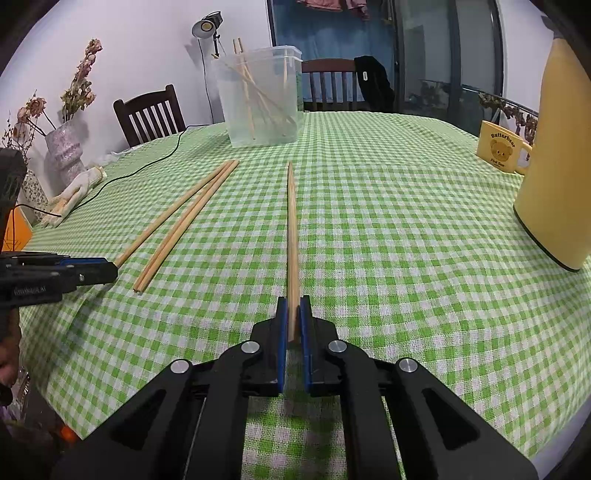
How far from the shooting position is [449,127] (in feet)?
1.596

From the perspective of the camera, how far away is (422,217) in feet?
0.599

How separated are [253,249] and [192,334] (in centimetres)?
7.8

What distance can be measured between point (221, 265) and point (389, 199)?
0.543ft

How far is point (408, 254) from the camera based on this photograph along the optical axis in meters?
0.152

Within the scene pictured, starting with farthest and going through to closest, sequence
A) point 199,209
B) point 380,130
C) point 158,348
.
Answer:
point 380,130 > point 199,209 > point 158,348

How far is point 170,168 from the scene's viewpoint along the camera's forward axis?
0.355 meters

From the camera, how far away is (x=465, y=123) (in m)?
1.562

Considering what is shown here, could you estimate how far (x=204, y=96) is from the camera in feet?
4.771

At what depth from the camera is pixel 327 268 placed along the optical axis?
5.94 inches

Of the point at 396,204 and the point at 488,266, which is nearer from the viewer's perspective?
the point at 488,266

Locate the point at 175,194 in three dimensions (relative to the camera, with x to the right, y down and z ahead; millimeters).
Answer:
(-155, -66, 266)

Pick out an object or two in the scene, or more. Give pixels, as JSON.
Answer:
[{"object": "tall yellow jug", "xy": [558, 155]}, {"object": "yellow bear mug", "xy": [499, 146]}, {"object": "white glove", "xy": [74, 192]}, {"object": "clear plastic container", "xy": [262, 96]}]

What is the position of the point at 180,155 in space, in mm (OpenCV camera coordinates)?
(-239, -189, 414)

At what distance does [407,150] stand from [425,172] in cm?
10.2

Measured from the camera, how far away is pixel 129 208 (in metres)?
0.260

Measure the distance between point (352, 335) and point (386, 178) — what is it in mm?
191

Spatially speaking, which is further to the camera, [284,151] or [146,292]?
[284,151]
